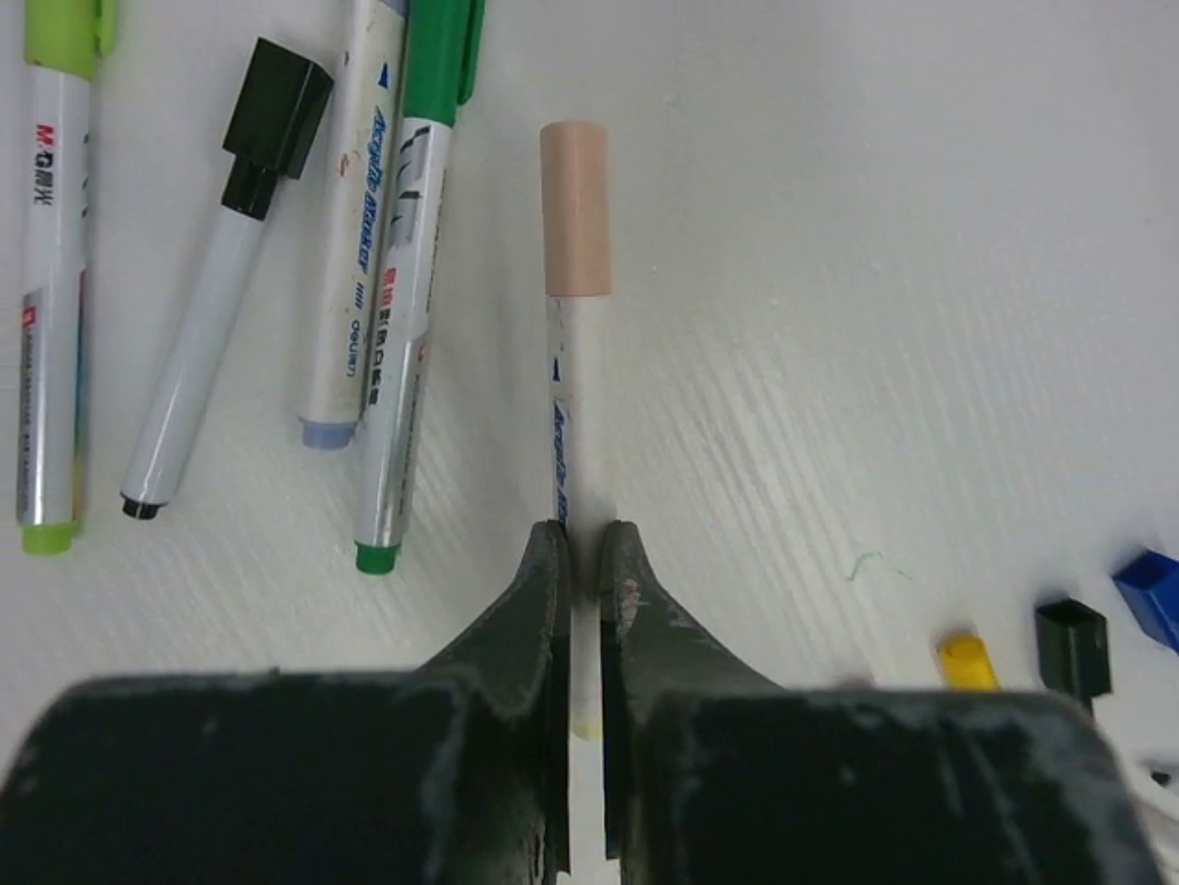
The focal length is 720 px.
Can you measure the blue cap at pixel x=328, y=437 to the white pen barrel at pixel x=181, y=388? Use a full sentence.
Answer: The segment joining the blue cap at pixel x=328, y=437 and the white pen barrel at pixel x=181, y=388 has a length of 0.033 m.
